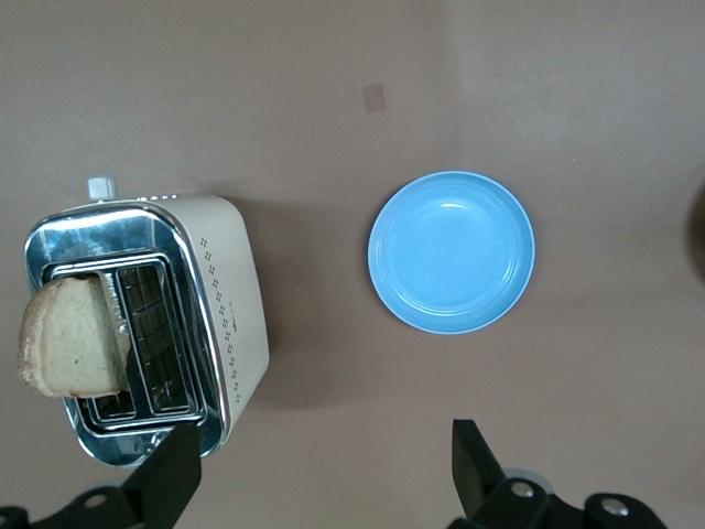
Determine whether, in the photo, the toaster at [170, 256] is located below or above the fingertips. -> In the photo, the toaster at [170, 256] is above the fingertips.
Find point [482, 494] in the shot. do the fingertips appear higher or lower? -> The fingertips are higher in the shot.
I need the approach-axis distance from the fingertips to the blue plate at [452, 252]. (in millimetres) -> The blue plate at [452, 252] is 368 mm ahead.
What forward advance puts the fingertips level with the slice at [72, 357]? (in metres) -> 0.182 m along the approach axis.
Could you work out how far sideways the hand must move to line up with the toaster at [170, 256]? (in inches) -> 5.8 in to the left or so.
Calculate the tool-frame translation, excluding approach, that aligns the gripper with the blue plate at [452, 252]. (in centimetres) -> Shift 12.8 cm to the right and 5.0 cm up.
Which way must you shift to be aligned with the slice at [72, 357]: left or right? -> The slice at [72, 357]? left.
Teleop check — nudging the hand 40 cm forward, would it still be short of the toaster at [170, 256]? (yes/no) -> no
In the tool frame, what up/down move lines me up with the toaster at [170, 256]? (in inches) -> In the gripper frame, the vertical correction needed to align with the toaster at [170, 256] is 2.2 in up.
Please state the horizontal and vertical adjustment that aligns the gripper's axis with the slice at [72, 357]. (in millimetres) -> The alignment correction needed for the slice at [72, 357] in the gripper frame is 223 mm to the left and 27 mm down.
